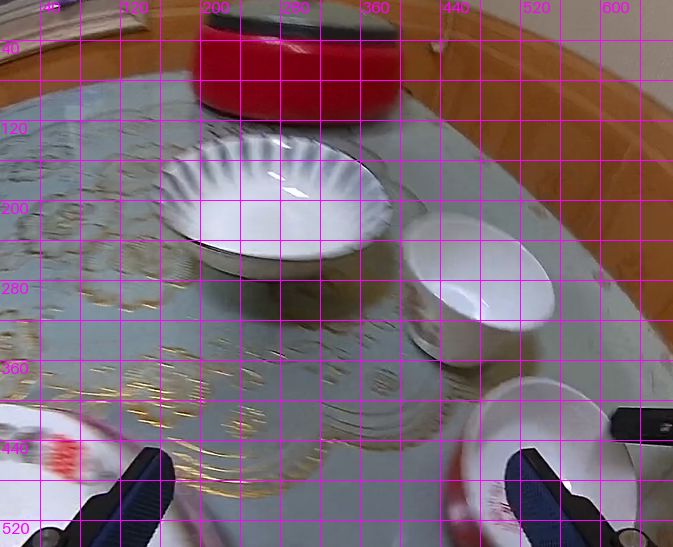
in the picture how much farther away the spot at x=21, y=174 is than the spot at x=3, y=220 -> I'd say 6.2 cm.
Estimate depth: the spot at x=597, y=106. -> I'd say 95.5 cm.
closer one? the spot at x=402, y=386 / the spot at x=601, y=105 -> Should be the spot at x=402, y=386.
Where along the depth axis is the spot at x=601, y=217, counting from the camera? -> Maybe 100.9 cm.
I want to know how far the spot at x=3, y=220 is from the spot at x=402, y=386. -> My estimate is 41.4 cm.
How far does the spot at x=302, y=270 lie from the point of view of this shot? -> Somewhere near 26.7 cm.
